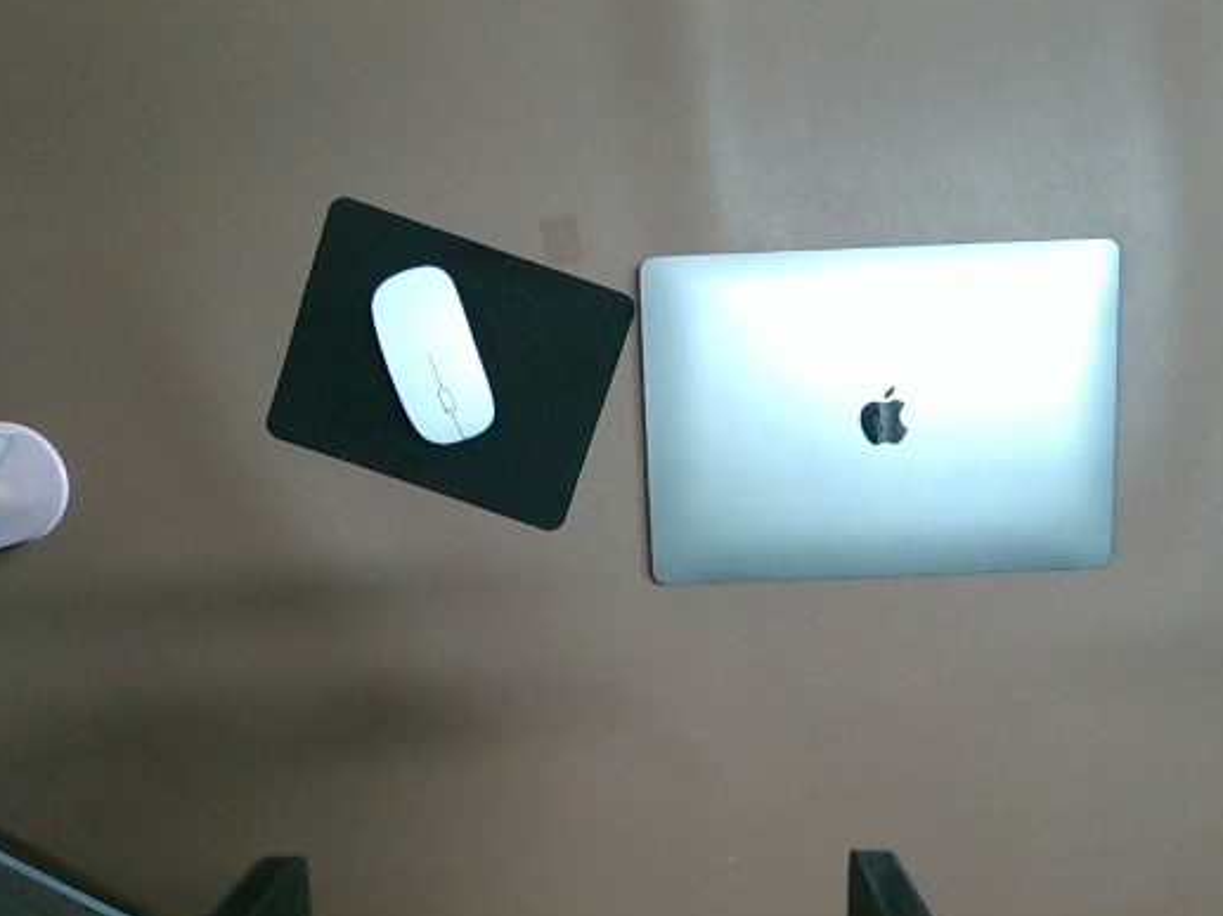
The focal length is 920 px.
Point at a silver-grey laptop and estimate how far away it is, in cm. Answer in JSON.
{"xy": [866, 410], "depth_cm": 58.8}
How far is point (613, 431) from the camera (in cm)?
59.9
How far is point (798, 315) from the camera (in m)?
0.58
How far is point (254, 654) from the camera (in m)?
0.62
